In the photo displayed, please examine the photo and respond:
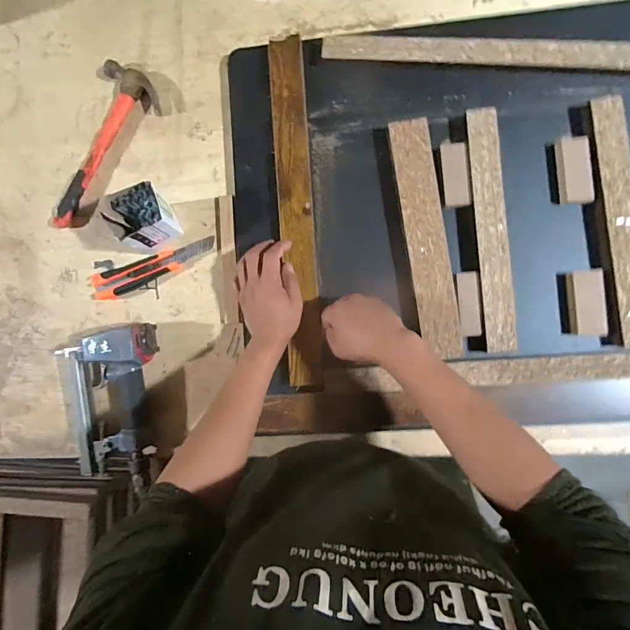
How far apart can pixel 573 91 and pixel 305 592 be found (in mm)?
637

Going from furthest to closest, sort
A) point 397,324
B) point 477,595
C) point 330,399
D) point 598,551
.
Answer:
1. point 330,399
2. point 397,324
3. point 598,551
4. point 477,595

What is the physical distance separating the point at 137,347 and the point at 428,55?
54.7cm

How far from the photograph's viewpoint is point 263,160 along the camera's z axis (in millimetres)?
530

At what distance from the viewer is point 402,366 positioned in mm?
411

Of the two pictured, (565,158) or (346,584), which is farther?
(565,158)

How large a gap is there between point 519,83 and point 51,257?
0.712 meters

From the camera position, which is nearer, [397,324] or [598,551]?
[598,551]

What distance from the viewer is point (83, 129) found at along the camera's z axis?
0.573 meters

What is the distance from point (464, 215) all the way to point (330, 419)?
12.59 inches

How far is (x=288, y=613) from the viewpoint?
22.3cm

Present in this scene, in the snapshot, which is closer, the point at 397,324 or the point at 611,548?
the point at 611,548

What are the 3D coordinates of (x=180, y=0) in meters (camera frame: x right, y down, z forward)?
(-0.206, -0.477, 0.565)

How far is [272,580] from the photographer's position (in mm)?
241

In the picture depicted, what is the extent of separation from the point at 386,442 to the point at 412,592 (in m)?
0.285

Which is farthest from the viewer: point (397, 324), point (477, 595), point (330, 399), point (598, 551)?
point (330, 399)

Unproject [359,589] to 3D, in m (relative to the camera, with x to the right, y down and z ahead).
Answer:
(0.025, 0.165, 0.242)

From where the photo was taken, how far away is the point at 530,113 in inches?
20.74

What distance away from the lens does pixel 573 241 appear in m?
0.520

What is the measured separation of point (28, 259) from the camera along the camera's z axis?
0.561 metres

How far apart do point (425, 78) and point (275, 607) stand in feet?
1.953

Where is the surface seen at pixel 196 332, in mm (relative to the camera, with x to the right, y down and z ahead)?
(-176, 25, 561)

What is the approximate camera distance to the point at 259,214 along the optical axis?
539 mm
